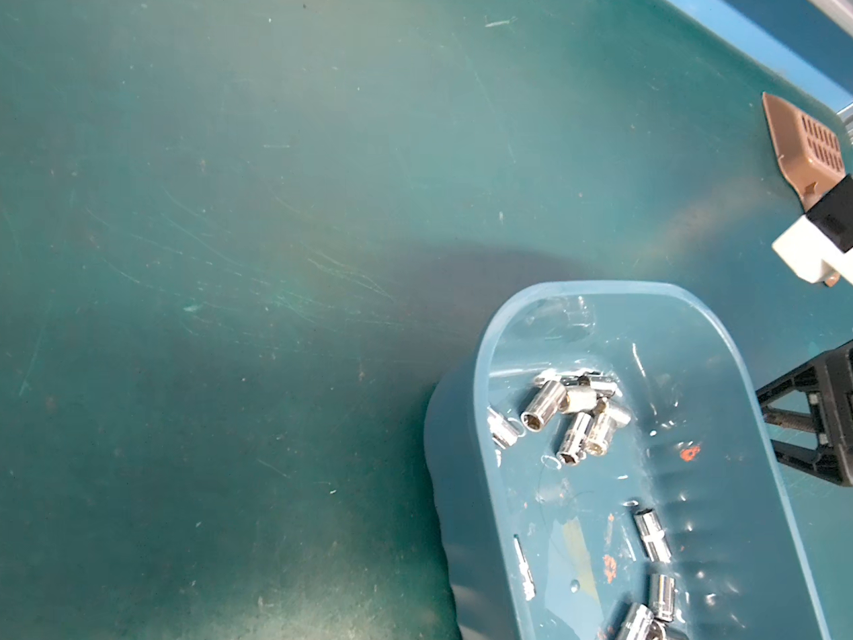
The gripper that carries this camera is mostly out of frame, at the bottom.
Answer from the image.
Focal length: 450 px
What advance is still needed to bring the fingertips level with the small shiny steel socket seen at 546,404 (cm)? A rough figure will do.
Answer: 13cm
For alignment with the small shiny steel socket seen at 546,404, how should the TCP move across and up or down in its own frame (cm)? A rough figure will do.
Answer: right 6cm, down 2cm
